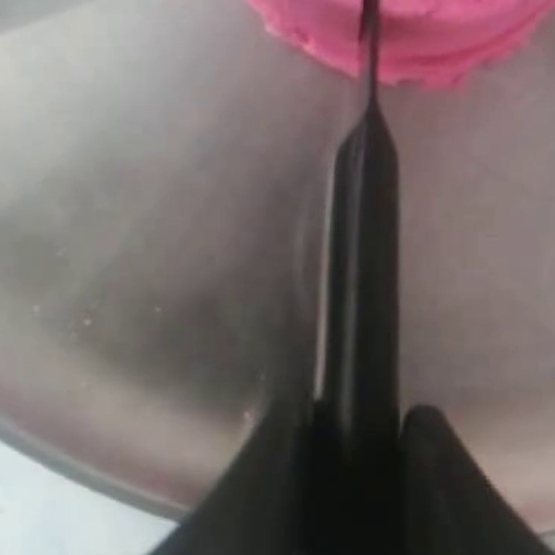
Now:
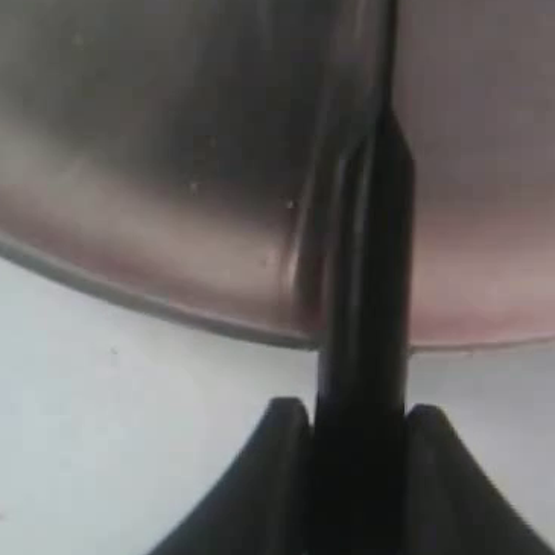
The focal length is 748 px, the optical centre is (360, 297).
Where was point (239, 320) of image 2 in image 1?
hidden
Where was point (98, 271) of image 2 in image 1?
[167, 494]
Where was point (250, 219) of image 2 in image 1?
hidden
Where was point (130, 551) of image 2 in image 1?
out of view
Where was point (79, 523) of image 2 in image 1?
out of view
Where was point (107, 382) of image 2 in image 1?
out of view
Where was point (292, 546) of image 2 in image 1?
on the gripper
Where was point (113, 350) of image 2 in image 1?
out of view
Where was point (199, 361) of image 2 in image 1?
out of view
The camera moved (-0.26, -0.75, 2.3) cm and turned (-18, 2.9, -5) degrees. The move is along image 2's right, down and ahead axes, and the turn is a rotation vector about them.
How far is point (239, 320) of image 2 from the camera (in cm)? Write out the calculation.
In image 1: hidden, so can't triangulate
Estimated depth ≈ 13.0 cm
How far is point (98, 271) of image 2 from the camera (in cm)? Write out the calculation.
In image 1: (167, 494)
Lens distortion: small
Without the rotation = (167, 494) rotated by (18, -2.9, 5) degrees = (126, 237)
Shift in y = 237 − 271 = -34 px
Pixels from centre = 237 − 297 = -60 px
Depth = (focal length × move down − pixels from centre × move ahead) / shift = (748 × (-0.75) − (-60) × 2.3) / (-34) = (-561 − (-138)) / (-34) = -423 / (-34) = 12.4 cm
